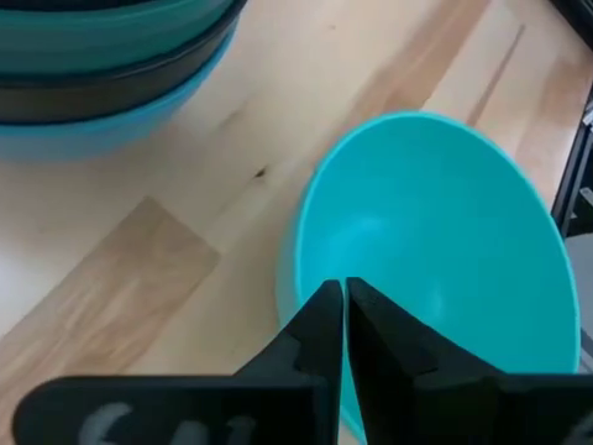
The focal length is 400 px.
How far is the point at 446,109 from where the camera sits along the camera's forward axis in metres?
0.302

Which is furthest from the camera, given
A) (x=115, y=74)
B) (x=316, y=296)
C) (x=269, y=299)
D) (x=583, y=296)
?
(x=583, y=296)

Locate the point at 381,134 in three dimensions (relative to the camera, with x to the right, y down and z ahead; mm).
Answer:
(35, -37, 167)

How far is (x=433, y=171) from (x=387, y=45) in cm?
14.6

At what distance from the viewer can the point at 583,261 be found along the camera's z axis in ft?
5.423

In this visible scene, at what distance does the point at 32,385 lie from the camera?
15.3 centimetres

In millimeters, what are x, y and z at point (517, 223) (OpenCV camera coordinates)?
(109, 0, 195)

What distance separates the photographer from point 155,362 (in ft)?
0.567

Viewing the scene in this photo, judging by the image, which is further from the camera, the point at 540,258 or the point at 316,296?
the point at 540,258

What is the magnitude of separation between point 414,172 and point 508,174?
0.044 meters

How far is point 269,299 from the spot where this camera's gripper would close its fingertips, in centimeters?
9.9

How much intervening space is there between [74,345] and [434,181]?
17.6 centimetres

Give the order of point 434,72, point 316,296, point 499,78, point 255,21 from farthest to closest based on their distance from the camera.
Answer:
1. point 499,78
2. point 434,72
3. point 255,21
4. point 316,296

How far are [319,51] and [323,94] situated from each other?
3.2cm

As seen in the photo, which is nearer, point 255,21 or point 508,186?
point 508,186

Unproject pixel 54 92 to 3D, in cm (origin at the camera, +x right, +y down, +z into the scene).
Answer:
(-6.8, -3.7, 11.4)

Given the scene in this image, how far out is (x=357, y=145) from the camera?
164 millimetres

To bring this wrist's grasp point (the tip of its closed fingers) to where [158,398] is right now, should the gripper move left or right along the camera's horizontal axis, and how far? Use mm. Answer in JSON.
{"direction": "left", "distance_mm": 24}

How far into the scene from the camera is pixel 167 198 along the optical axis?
19.4 centimetres

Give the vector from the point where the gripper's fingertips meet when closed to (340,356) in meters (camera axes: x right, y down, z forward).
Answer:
(-0.005, 0.003, -0.040)

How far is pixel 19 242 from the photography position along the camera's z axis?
0.538 ft

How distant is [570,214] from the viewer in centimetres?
33.5

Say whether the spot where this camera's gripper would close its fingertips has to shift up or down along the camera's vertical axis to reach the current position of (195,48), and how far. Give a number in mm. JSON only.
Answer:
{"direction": "up", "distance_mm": 77}

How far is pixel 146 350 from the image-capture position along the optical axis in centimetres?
17.3

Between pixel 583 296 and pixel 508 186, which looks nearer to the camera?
pixel 508 186

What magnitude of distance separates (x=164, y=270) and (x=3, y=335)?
0.064m

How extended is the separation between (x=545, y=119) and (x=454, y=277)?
238mm
